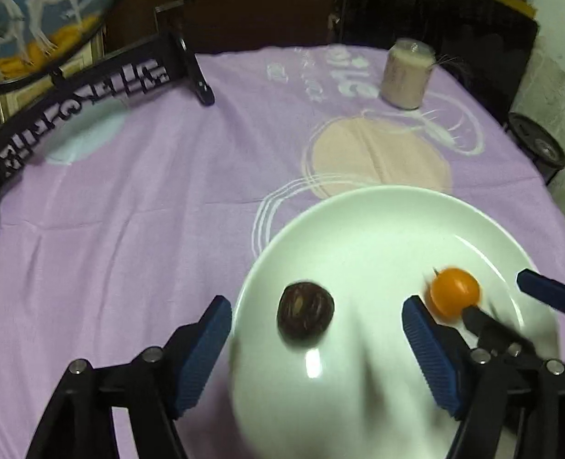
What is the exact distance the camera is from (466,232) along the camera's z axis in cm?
20.5

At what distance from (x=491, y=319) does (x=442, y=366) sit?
0.257 feet

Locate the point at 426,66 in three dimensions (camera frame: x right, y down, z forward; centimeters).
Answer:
(17.8, -21.0, 28.1)

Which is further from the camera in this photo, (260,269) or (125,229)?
(125,229)

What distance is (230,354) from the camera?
150 mm

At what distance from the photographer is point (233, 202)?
25.1cm

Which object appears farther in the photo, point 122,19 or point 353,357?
point 122,19

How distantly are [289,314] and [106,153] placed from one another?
29.9 centimetres

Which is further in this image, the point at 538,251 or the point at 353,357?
the point at 538,251

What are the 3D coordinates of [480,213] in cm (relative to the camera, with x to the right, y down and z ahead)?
(17.0, -1.3, 20.0)

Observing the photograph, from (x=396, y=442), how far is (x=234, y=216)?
0.22 m

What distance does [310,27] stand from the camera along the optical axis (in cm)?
81.3

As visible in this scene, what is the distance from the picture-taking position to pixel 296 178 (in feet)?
0.87

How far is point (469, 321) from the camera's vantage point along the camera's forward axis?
133mm

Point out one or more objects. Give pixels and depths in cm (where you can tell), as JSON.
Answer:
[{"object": "pale can", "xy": [407, 79], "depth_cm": 30.2}, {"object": "black carved stand", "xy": [86, 85]}, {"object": "big white plate", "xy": [361, 218], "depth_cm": 21.3}, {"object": "dark purple fruit", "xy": [305, 311], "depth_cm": 17.2}, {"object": "orange", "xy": [453, 297], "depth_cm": 16.4}]

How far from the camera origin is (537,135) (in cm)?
84.4

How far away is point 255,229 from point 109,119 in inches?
12.04

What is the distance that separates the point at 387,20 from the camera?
1905 millimetres
